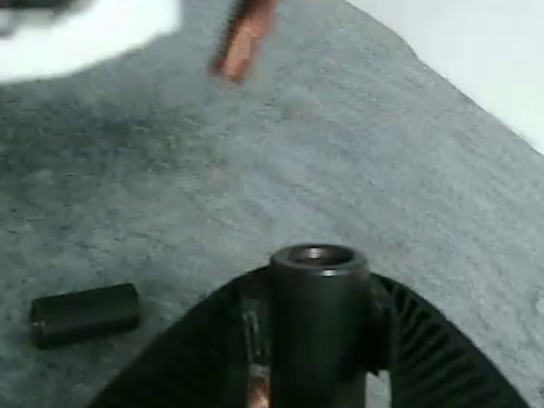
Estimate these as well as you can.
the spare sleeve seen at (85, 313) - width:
16 mm
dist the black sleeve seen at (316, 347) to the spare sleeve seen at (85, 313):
134 mm
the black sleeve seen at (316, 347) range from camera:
109 mm
